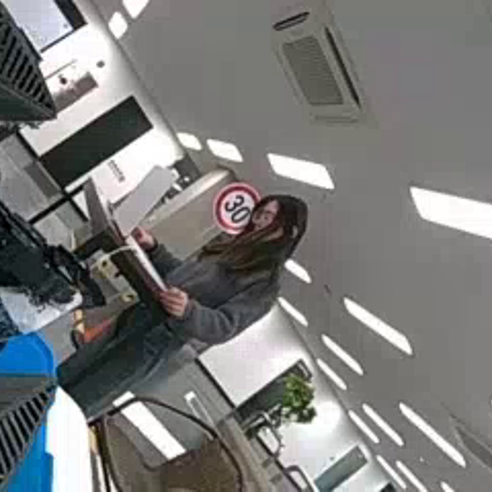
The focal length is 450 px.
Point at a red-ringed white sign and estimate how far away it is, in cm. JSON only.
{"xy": [238, 197], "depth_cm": 406.9}
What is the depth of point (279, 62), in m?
3.759
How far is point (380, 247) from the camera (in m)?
4.153
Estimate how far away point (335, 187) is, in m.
4.261
